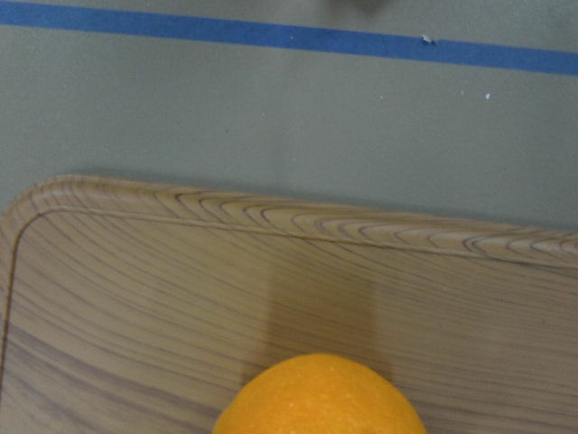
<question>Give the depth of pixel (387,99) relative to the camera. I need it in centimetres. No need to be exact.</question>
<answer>18 cm</answer>
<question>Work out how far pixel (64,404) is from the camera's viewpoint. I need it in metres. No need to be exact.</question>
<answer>0.16 m</answer>
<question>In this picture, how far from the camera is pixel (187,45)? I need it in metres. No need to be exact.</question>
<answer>0.18 m</answer>
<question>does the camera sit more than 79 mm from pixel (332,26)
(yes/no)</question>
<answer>yes</answer>
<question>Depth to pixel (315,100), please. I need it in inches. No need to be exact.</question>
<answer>7 in</answer>
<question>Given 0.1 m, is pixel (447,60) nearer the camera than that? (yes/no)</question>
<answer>no</answer>
